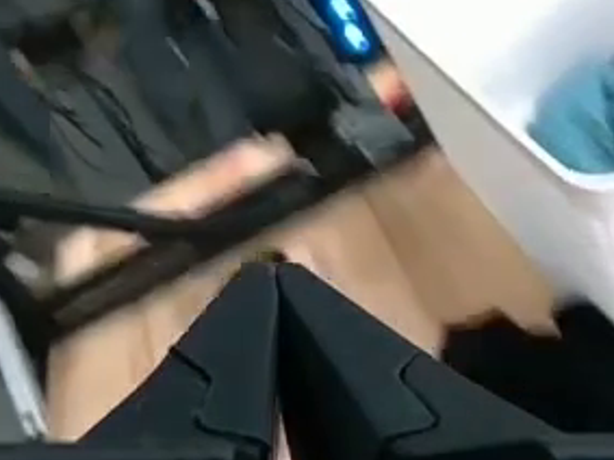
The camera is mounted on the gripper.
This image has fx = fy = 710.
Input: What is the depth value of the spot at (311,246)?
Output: 69.5cm
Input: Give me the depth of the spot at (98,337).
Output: 73.2cm
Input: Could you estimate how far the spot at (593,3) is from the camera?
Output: 65.4cm
